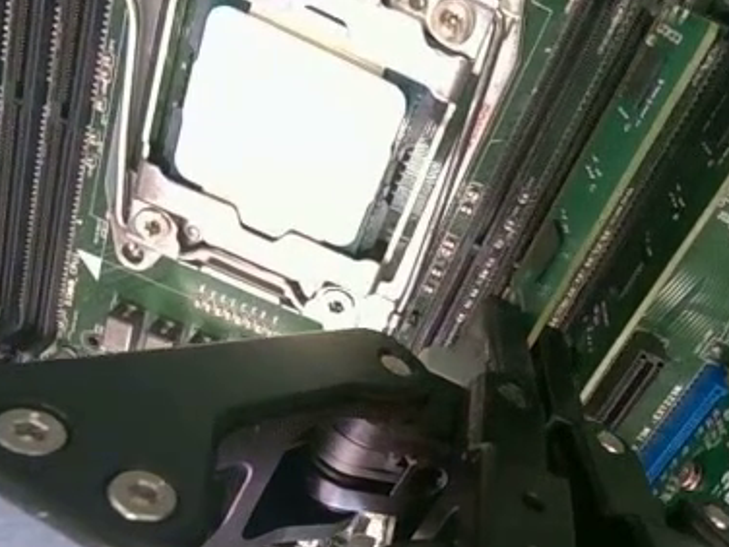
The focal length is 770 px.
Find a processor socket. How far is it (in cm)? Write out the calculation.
Position in the image: (318, 80)
Endpoints: (129, 107), (484, 137)
Size in the image = sqrt((484 - 129)^2 + (137 - 107)^2) = 356 px
True size: about 7.8 cm
Depth = focal length * true size / size in the image = 770 * 7.8 / 356 = 16.9 cm
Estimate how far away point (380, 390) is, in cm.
11.1
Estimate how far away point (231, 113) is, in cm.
16.0
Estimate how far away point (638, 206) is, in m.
0.163
